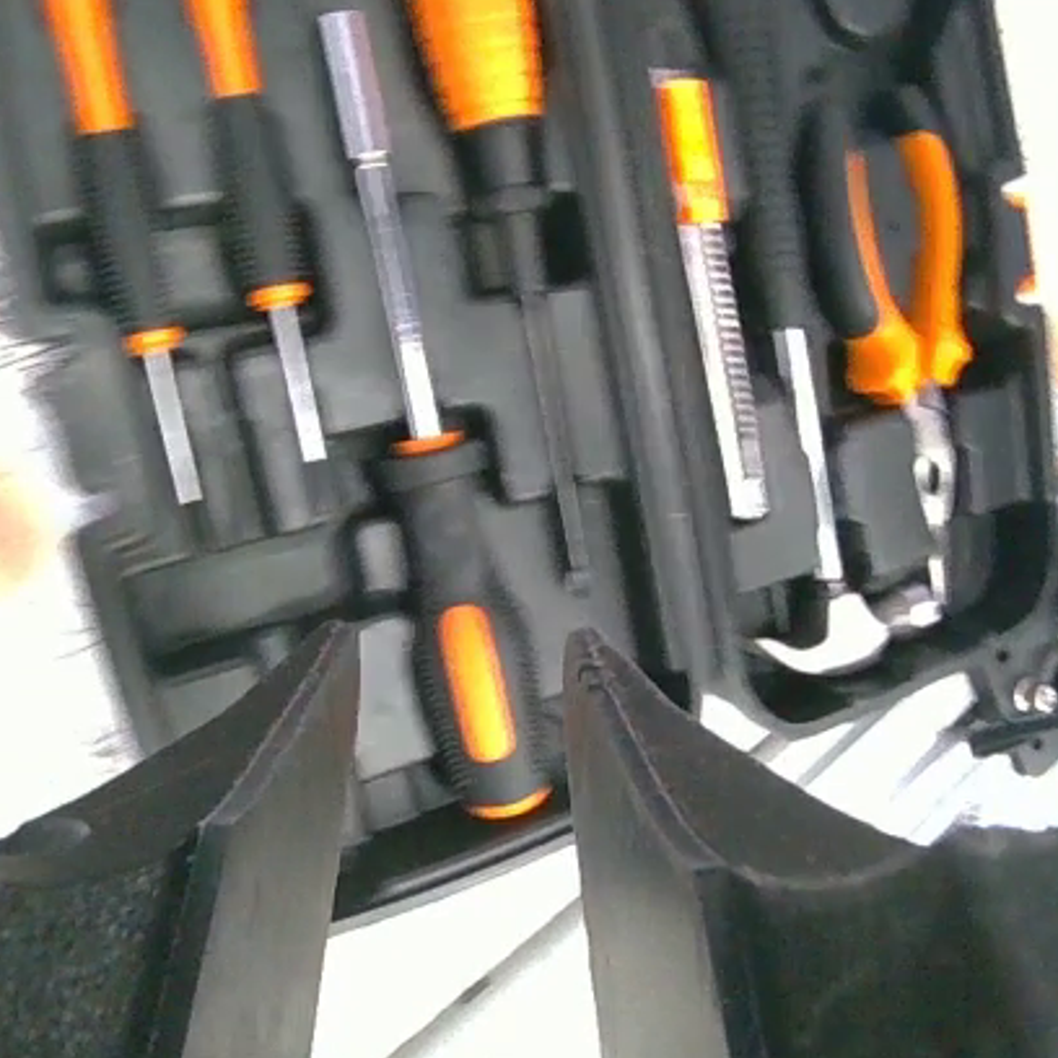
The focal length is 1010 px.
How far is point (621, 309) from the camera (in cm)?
26.2
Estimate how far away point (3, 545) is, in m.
0.230
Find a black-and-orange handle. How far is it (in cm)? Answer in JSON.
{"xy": [478, 670], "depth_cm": 24.5}
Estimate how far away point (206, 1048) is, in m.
0.068
